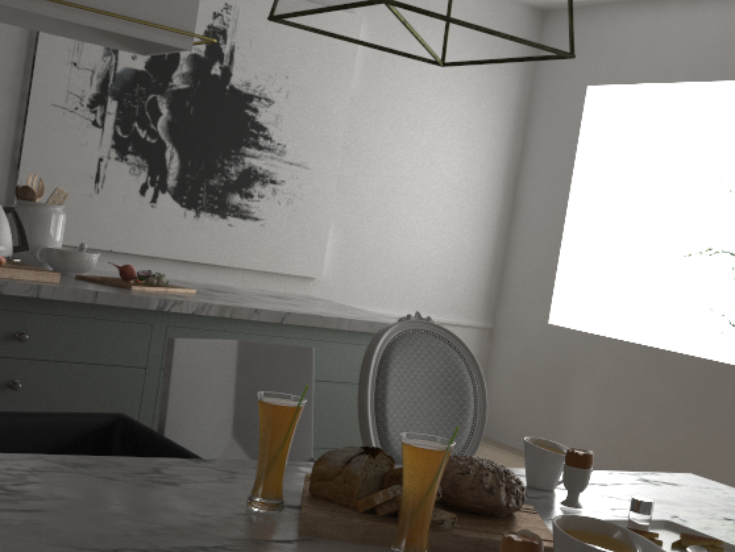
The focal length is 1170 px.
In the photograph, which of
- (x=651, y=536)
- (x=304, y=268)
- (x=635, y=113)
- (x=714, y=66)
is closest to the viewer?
(x=651, y=536)

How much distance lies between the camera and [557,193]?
618cm

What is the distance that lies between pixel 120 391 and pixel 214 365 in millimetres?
1186

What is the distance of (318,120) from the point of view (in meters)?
5.75

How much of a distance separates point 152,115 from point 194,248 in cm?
64

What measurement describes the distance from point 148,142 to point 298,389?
3080 mm

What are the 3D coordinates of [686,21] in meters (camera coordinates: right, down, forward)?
(1.52, -1.21, 5.54)

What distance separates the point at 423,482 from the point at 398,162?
4.67 m

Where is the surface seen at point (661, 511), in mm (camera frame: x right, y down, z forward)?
(533, 427, 2092)

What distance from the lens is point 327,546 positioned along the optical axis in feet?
5.01

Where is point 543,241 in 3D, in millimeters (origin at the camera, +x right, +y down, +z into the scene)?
(943, -183, 6235)

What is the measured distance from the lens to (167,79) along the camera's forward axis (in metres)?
5.32

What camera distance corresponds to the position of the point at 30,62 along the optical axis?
5038mm

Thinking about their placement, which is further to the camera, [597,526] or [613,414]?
[613,414]

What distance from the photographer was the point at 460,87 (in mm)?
6212

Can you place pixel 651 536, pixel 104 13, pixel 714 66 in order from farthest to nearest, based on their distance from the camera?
1. pixel 714 66
2. pixel 104 13
3. pixel 651 536

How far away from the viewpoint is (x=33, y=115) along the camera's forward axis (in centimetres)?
503

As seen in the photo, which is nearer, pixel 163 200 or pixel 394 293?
pixel 163 200

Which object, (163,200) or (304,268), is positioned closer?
(163,200)

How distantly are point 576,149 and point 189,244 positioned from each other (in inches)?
82.3

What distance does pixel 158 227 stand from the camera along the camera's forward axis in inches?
212

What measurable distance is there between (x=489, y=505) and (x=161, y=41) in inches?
94.3

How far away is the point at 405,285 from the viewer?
617 centimetres
